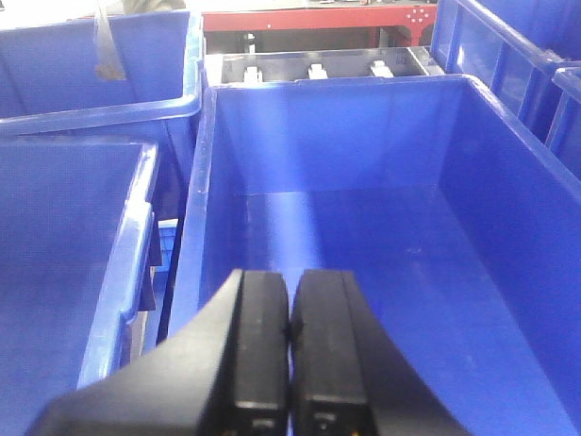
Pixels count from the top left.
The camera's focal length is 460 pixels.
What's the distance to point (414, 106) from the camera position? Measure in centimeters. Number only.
61.2
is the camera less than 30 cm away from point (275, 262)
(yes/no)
No.
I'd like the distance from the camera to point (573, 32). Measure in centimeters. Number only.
104.0
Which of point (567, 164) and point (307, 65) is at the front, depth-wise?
point (567, 164)
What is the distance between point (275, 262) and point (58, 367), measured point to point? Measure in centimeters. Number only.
25.3
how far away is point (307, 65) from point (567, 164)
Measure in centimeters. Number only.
61.0
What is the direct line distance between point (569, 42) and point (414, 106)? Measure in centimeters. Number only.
69.1
